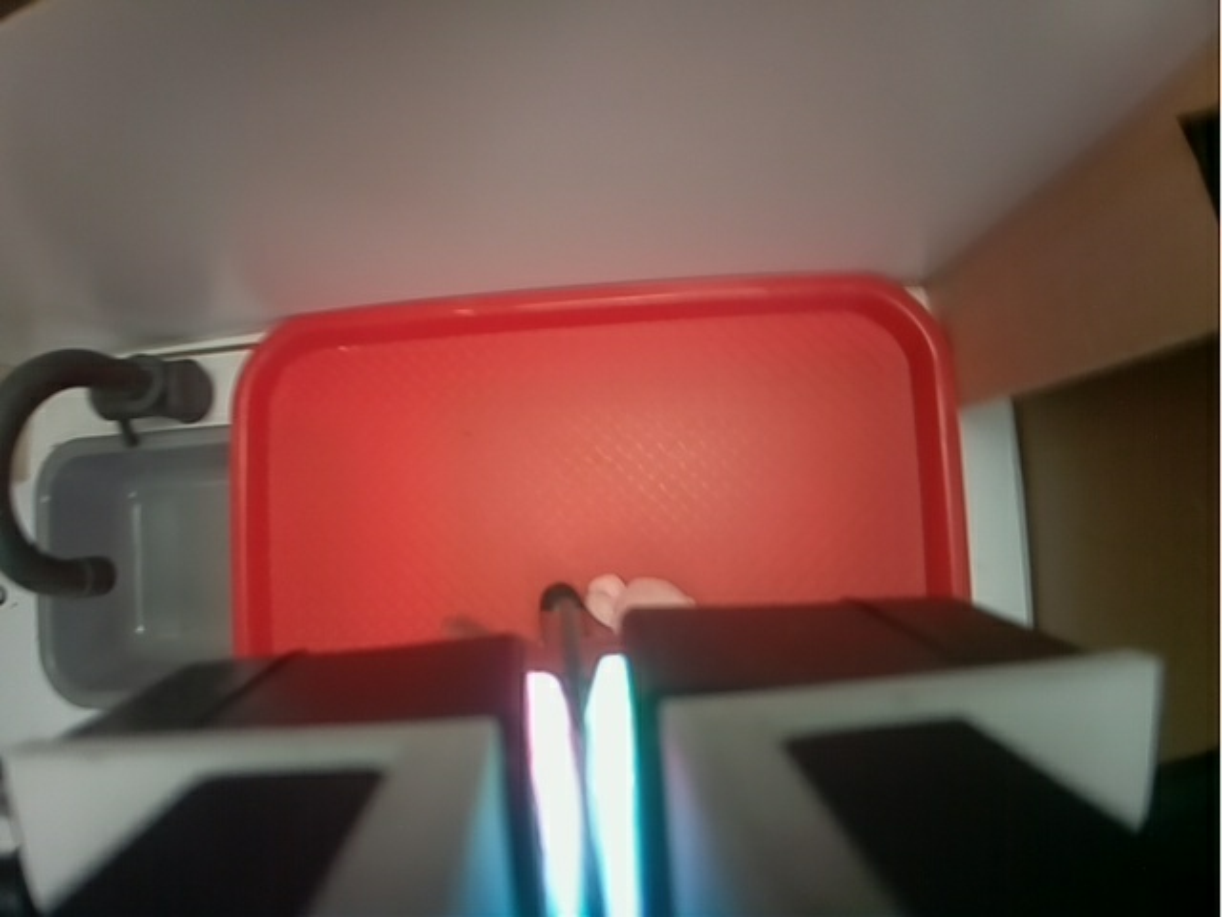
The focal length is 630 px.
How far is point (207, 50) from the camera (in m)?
0.168
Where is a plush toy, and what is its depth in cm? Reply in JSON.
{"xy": [604, 593], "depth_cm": 33.2}
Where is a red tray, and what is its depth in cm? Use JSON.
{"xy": [745, 438], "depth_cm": 34.6}
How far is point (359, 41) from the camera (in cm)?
17.1
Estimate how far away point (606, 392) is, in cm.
35.6
